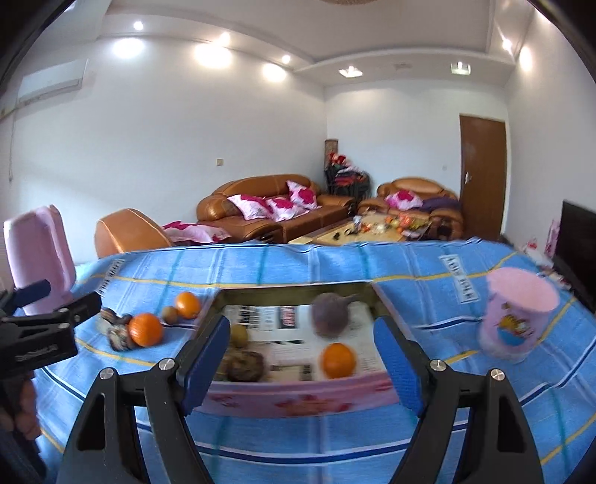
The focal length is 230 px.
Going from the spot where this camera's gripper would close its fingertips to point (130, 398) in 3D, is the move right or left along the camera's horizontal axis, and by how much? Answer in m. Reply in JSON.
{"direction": "left", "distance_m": 0.065}

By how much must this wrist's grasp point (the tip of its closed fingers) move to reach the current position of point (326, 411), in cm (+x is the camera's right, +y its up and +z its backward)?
(2.1, -9.0, -2.6)

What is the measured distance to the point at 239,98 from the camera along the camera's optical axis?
7.985ft

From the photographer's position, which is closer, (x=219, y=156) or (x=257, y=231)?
(x=257, y=231)

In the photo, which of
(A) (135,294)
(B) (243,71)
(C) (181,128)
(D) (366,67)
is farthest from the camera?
(D) (366,67)

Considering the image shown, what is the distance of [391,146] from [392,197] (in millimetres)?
1210

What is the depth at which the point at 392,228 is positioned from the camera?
1.776 metres

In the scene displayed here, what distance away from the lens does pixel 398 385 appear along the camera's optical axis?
7.9 cm

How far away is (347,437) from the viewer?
0.134 meters

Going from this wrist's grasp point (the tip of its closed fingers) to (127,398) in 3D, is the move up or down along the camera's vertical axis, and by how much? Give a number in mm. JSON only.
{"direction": "down", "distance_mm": 17}

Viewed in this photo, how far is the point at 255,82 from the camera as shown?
2531 mm

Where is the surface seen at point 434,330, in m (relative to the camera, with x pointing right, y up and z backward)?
(0.169, -0.092, -0.242)

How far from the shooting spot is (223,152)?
2.495 meters

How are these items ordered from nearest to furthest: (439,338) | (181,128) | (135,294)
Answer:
(439,338) → (135,294) → (181,128)

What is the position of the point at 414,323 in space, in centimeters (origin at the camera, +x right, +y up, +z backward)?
(14.5, -8.5, -25.6)

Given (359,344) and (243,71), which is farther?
(243,71)

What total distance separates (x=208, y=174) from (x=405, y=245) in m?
2.587

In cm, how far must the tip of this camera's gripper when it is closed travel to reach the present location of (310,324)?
15.2

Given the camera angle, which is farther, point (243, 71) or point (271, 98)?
point (271, 98)

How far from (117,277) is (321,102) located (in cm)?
470.6

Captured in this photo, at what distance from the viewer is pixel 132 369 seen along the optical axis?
18.5 centimetres

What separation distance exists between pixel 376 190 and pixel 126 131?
392.2 centimetres

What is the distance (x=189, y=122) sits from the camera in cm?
202.6

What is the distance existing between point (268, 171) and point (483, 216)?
11.865 ft

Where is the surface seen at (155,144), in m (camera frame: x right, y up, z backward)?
(-1.480, 1.148, -1.798)

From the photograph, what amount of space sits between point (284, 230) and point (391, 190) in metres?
2.205

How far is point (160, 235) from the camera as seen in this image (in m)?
1.003
